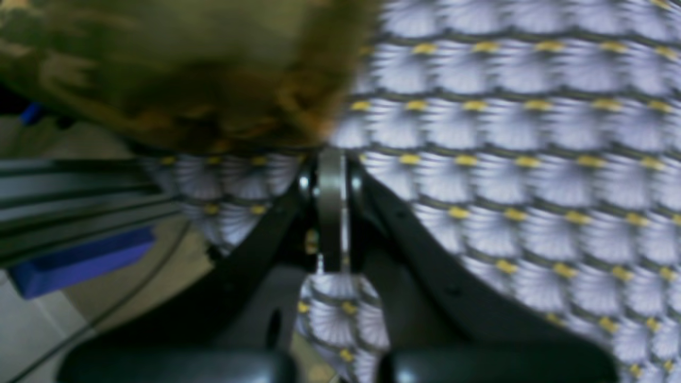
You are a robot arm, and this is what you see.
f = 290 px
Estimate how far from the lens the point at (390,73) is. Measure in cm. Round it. Approx. 15 cm.
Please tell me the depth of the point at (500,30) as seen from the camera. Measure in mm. Approx. 138 mm.
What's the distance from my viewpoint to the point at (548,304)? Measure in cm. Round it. Approx. 15 cm.
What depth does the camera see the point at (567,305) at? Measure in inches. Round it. Approx. 6 in.
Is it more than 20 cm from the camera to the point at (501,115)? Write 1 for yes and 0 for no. 0
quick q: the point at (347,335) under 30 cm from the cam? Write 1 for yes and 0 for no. 1
